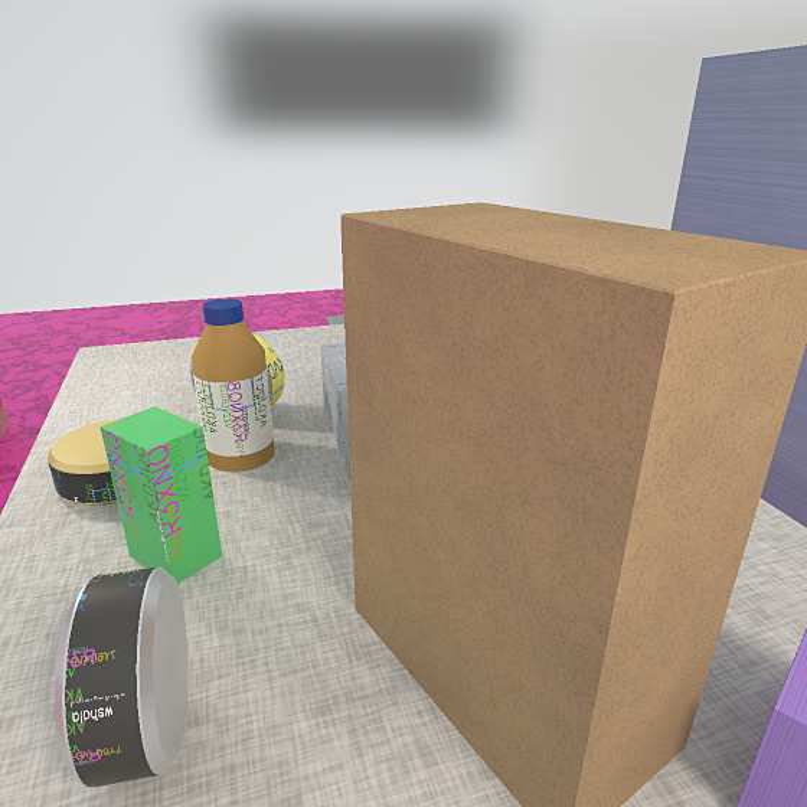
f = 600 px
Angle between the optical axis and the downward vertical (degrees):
65°
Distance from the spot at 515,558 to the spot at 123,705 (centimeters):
15.7 cm
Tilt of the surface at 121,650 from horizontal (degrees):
34°
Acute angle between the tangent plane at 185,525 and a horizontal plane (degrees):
90°
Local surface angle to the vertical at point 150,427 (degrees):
90°
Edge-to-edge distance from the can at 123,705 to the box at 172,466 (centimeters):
5.9 cm
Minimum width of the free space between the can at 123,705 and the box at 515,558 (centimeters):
9.2 cm
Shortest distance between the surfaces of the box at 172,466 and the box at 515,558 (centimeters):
10.4 cm
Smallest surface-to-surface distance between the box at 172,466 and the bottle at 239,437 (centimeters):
8.0 cm
